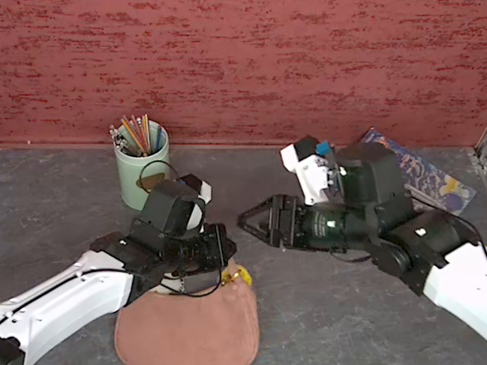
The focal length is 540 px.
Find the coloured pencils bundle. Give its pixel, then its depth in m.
(140, 135), 1.060 m
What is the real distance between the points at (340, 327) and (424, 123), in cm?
53.7
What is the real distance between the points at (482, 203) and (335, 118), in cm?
35.8
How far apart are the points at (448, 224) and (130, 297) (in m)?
0.361
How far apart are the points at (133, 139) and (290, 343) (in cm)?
48.8
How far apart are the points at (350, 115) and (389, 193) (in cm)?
64.7
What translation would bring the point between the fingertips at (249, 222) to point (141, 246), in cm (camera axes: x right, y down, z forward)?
-14.2, 2.5, -8.3
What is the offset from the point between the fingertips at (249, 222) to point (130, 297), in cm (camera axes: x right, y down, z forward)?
-15.1, 8.2, -12.1
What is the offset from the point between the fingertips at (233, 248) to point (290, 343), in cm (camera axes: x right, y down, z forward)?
10.1, 17.2, 6.7
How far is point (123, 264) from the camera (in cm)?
62.6
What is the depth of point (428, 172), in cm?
117.6
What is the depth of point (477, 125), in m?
1.223
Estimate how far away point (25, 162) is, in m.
1.213
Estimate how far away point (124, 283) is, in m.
0.612
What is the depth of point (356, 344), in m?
0.945
